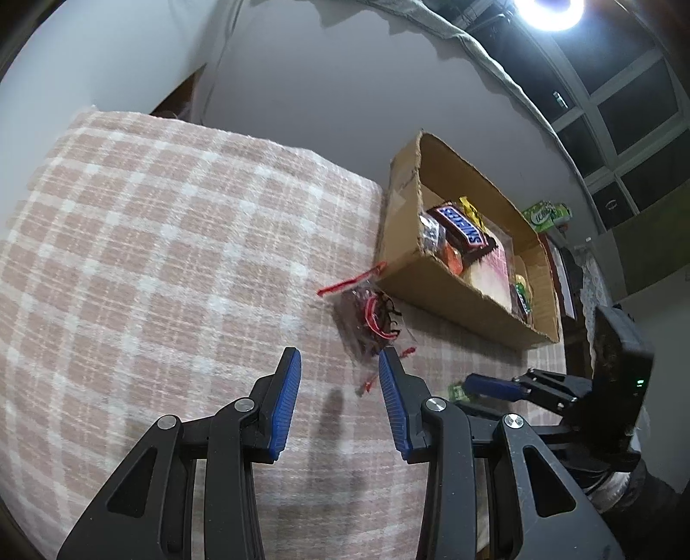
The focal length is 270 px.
1. how far away is pixel (x=516, y=303) from the camera in this shot
I need it in centimeters.
Close to 27.4 cm.
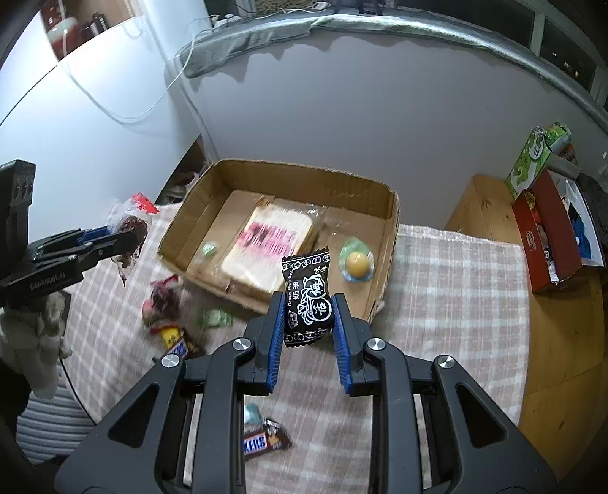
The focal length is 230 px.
2. how far away is pixel (x=484, y=204) from the camera in this shot
I need it in centimeters.
Close to 56.3 cm.
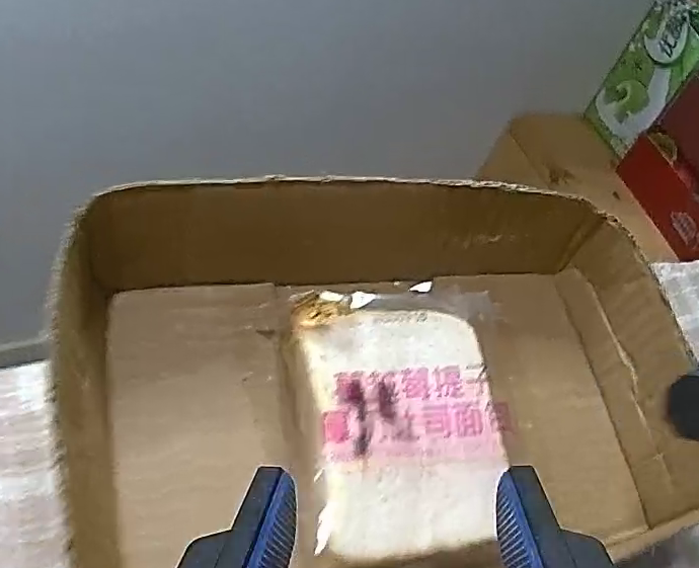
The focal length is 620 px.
3. how far away is pixel (x=389, y=341) from the camera in this shot
I need it in centimeters.
Close to 25.0 cm.
